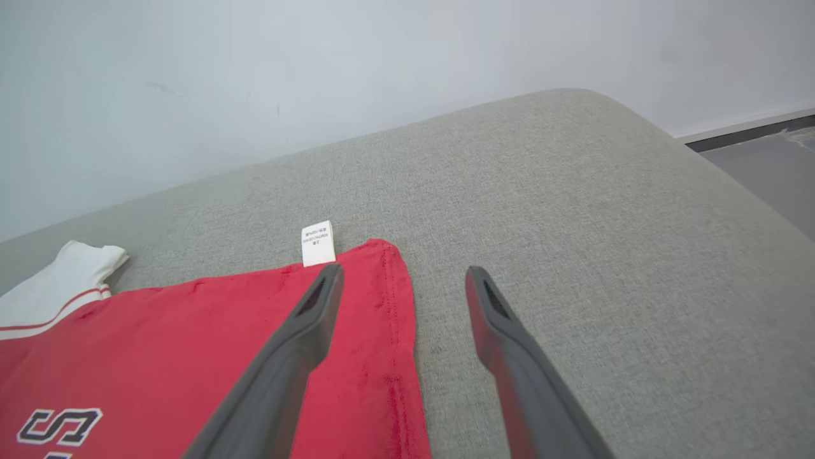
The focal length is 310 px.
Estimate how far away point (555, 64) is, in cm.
55.3
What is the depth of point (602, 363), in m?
0.170
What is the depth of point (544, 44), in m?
0.527
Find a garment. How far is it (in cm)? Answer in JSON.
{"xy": [191, 330], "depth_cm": 22.2}
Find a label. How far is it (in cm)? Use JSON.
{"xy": [318, 243], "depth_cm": 24.0}
